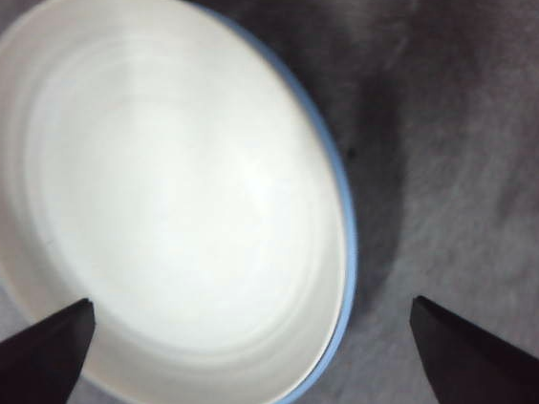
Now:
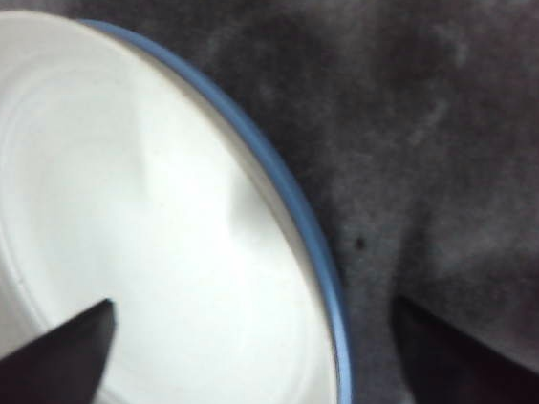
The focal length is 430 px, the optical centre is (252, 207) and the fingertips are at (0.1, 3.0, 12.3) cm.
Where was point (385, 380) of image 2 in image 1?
[374, 262]
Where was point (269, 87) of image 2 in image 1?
[280, 42]
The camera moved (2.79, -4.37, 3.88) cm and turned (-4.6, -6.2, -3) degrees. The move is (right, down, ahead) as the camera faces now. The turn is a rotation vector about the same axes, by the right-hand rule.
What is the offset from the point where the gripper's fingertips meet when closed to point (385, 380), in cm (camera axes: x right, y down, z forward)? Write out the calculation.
In image 1: (374, 262)
Lens distortion: small
Corrected for the turn = (374, 262) rotated by (4.6, 6.2, 3) degrees = (423, 236)
Parallax in y = 236 - 380 = -144 px
Pixels from centre = 236 - 207 = 29 px
Depth = (focal length * move down - pixels from centre * move ahead) / parallax = (430 * (-4.37) - 29 * 3.88) / (-144) = (-1879.1 - 112.52) / (-144) = -1991.62 / (-144) = 13.8 cm
Right of the camera = (x - centre x) * depth / focal length = (385 - 252) * 13.8 / 430 = 4.3 cm
Down from the camera = (y - centre y) * depth / focal length = (380 - 207) * 13.8 / 430 = 5.6 cm
From the fingertips = (right, down, depth) - fingertips = (4.3, 5.6, 13.8) - (0.1, 3.0, 12.3) = (4.2, 2.6, 1.5) cm
Between the fingers? no
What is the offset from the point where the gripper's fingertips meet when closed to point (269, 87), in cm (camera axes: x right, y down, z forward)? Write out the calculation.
In image 1: (280, 42)
Lens distortion: small
Corrected for the turn = (280, 42) rotated by (4.6, 6.2, 3) degrees = (339, 1)
Parallax in y = 1 - 87 = -86 px
Pixels from centre = 1 - 207 = -206 px
Depth = (focal length * move down - pixels from centre * move ahead) / parallax = (430 * (-4.37) - (-206) * 3.88) / (-86) = (-1879.1 - (-799.28)) / (-86) = -1079.82 / (-86) = 12.6 cm
Right of the camera = (x - centre x) * depth / focal length = (269 - 252) * 12.6 / 430 = 0.5 cm
Down from the camera = (y - centre y) * depth / focal length = (87 - 207) * 12.6 / 430 = -3.5 cm
From the fingertips = (right, down, depth) - fingertips = (0.5, -3.5, 12.6) - (0.1, 3.0, 12.3) = (0.4, -6.5, 0.3) cm
Between the fingers? no
